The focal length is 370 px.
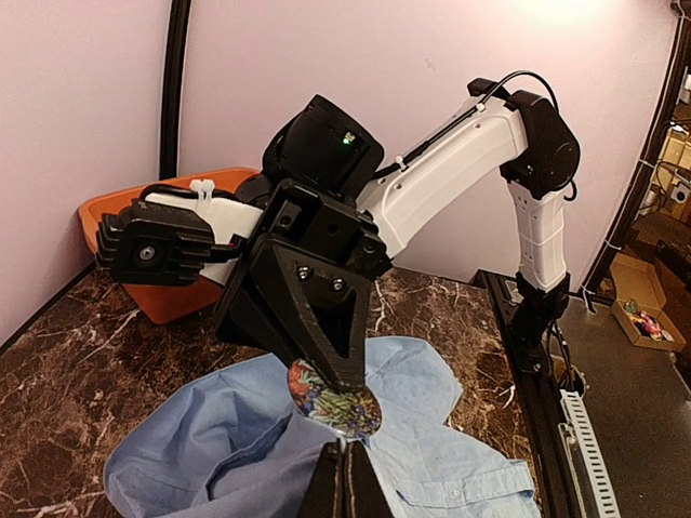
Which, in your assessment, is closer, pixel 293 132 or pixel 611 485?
pixel 293 132

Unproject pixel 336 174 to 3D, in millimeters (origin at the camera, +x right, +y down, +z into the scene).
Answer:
(-6, -60, 261)

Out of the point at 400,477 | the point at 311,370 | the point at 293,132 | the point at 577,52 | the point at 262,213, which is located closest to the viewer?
the point at 311,370

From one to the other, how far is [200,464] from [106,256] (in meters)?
0.241

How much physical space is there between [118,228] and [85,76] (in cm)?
50.3

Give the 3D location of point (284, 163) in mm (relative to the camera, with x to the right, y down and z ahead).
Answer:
(-43, -68, 257)

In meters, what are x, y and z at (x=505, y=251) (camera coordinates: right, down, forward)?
(0.359, -0.017, 0.780)

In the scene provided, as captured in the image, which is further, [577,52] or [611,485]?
[577,52]

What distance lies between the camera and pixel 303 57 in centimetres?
63.4

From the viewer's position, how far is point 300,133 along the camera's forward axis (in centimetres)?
25.0

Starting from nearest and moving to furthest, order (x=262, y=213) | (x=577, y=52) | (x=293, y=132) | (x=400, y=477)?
(x=262, y=213), (x=293, y=132), (x=400, y=477), (x=577, y=52)

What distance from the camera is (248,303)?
18.0cm

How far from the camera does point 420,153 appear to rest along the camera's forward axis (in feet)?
1.051

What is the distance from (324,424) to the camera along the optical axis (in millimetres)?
121

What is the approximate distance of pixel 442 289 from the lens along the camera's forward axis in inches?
27.25

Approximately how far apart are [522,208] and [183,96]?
69.6 cm

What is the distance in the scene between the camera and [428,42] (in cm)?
58.8

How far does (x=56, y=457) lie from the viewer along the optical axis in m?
0.259

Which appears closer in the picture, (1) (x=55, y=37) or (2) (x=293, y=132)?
(2) (x=293, y=132)

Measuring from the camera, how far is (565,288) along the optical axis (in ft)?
1.635

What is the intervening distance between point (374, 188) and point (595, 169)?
0.616m

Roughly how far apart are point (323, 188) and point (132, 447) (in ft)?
0.952

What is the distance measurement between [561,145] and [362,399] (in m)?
0.319
